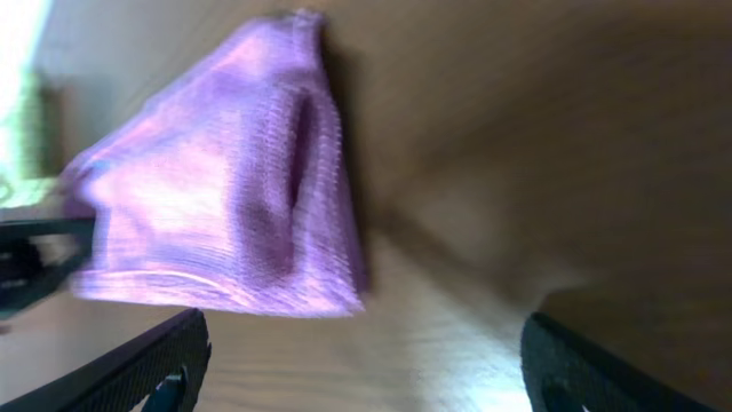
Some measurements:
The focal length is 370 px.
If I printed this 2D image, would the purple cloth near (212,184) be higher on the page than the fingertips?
Yes.

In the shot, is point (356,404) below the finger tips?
Yes.

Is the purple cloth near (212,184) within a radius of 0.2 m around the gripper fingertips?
Yes.

